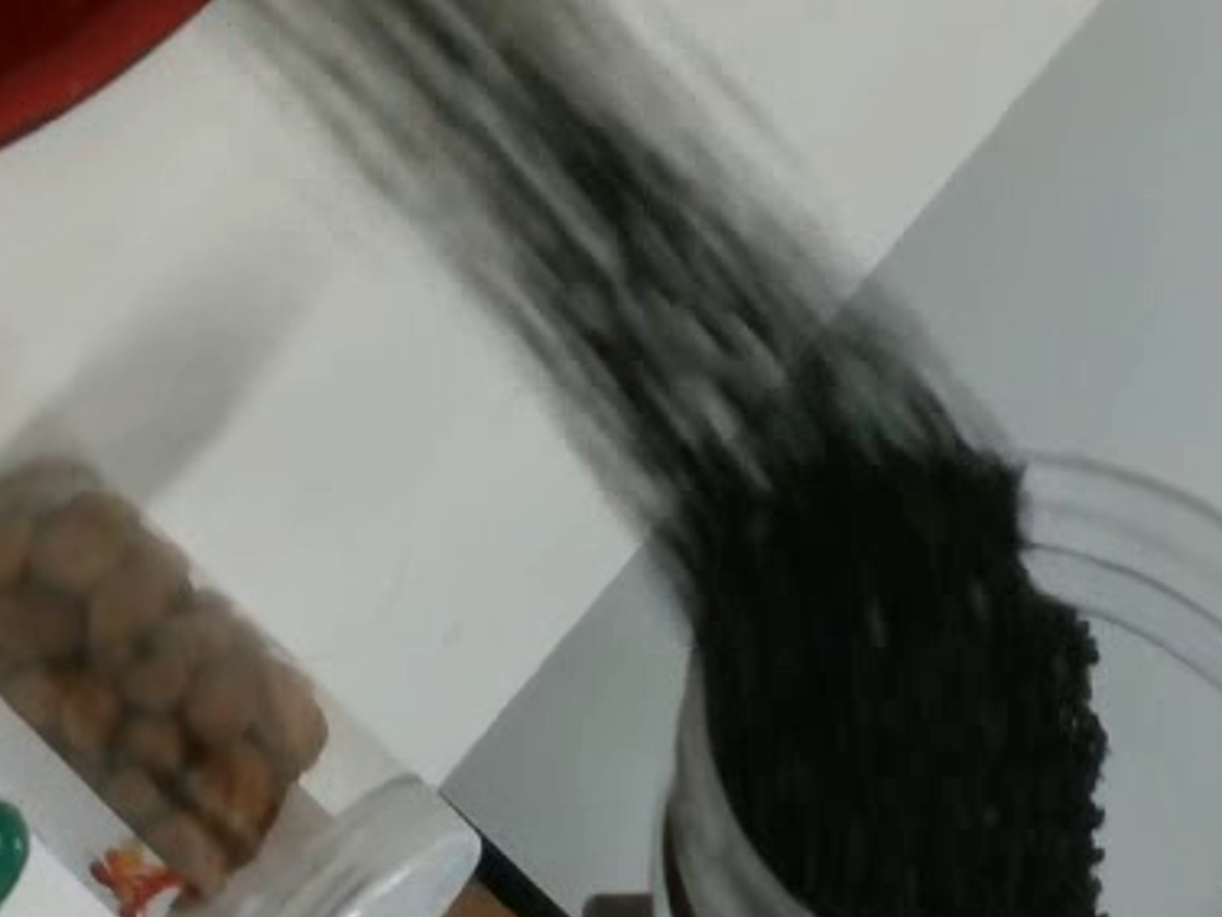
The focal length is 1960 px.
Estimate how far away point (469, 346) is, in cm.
53.7
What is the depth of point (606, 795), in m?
1.213
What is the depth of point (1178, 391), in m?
0.974
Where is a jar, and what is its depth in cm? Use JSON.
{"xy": [277, 863], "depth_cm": 38.5}
